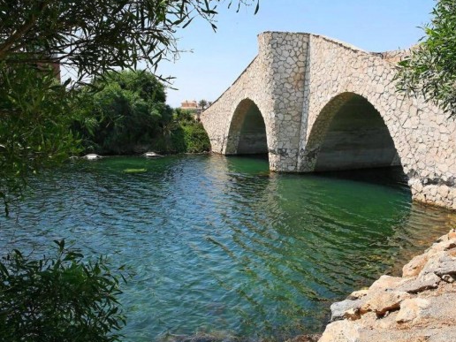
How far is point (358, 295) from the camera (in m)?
7.301
